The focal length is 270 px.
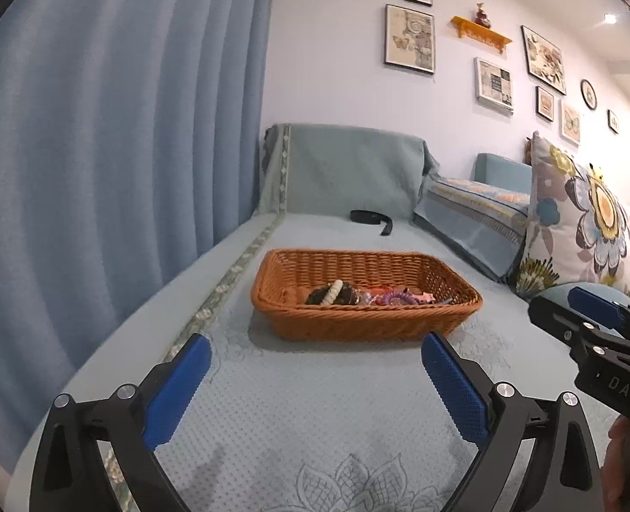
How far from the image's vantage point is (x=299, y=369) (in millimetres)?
265

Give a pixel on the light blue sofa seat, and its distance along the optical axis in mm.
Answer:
(317, 408), 215 mm

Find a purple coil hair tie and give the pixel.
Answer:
(399, 295)

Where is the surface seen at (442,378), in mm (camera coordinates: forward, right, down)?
(85, 49, 47)

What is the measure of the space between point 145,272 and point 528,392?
2.222 ft

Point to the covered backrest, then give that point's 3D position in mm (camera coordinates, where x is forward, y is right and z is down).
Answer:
(351, 165), at (1200, 172, -430)

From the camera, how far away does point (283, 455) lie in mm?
165

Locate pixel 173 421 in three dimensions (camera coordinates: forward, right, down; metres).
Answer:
(0.068, -0.048, 0.056)

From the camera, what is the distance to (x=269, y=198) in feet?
3.982

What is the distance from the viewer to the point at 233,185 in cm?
91.9

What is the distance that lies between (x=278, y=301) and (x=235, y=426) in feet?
0.661

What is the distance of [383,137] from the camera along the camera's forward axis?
1187 millimetres

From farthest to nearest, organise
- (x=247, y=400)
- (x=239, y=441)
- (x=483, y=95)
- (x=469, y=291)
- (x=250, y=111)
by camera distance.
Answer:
1. (x=483, y=95)
2. (x=250, y=111)
3. (x=469, y=291)
4. (x=247, y=400)
5. (x=239, y=441)

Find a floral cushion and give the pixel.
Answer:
(585, 217)

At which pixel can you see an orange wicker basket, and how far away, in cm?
[359,317], 26.7 cm

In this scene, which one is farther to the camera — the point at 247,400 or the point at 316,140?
the point at 316,140

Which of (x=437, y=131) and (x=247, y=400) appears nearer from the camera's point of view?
(x=247, y=400)

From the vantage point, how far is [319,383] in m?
0.246

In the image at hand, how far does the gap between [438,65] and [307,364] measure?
168.0cm

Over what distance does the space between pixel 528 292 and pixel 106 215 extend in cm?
87.1

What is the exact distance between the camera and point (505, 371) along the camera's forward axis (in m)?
0.242

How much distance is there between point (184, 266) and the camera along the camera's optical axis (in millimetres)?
662

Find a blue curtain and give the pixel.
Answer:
(114,169)
